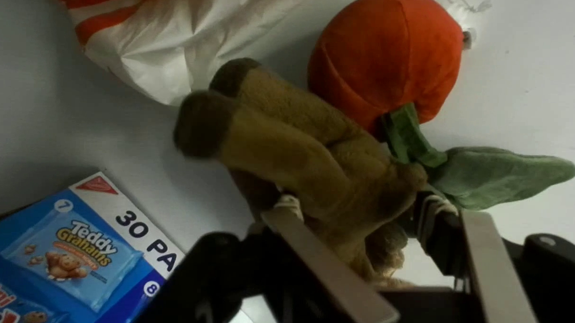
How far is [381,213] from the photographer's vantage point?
0.527 feet

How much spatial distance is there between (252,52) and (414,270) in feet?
0.691

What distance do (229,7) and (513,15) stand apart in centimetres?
15.9

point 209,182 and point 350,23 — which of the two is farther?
point 209,182

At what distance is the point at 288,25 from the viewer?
236mm

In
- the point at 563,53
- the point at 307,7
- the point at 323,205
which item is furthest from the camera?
the point at 307,7

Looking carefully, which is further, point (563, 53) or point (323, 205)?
point (563, 53)

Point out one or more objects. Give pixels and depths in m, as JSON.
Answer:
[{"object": "brown plush animal", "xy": [283, 151], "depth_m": 0.136}, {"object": "red-orange plush fruit", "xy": [387, 56], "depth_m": 0.159}]

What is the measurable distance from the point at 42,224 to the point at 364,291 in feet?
0.989

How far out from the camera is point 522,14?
18.5 centimetres

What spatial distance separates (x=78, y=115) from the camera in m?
0.348

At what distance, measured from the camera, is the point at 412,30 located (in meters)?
0.153

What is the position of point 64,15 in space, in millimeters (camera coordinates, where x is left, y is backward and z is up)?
(194, -309, 128)

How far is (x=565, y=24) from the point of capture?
0.591 feet

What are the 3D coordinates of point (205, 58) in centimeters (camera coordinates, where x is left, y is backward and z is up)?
(5.3, -22.5, 6.6)

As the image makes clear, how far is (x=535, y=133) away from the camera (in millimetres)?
206

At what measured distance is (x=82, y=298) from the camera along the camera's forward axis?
0.271 m

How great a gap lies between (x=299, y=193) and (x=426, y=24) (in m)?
0.094
